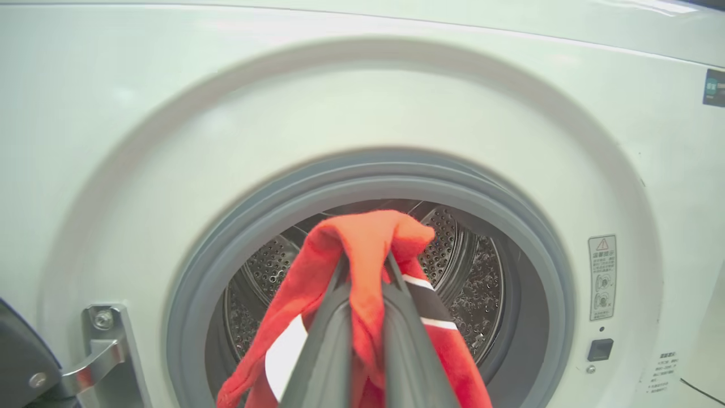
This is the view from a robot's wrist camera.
[request] The grey gasket at (192, 272) — depth? [centimeters] Round it. Just the number.
[reply] 15
[request] The steel hinge at (102, 351) — depth? [centimeters] Round it. Just the number.
[reply] 14
[request] The surface at (504, 385) — depth? [centimeters] Round it. Just the number.
[reply] 23
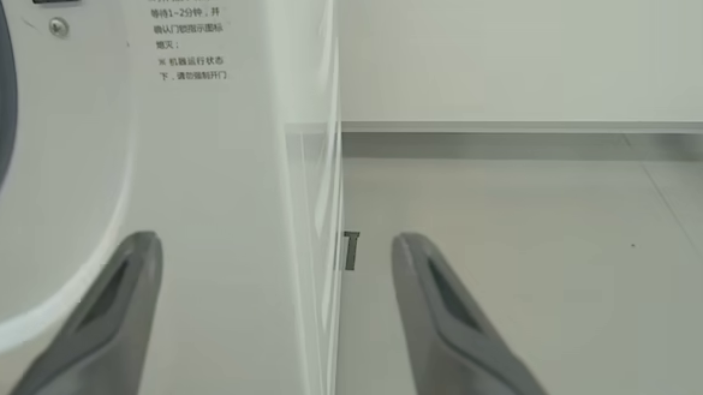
[request] The surface at (599, 353) — depth? [centimeters] Round it. Just the number.
[reply] 63
[request] The surface at (178, 187) — depth? [centimeters] Round it. Just the number.
[reply] 25
[request] The surface at (313, 250) — depth? [centimeters] Round it. Just the number.
[reply] 33
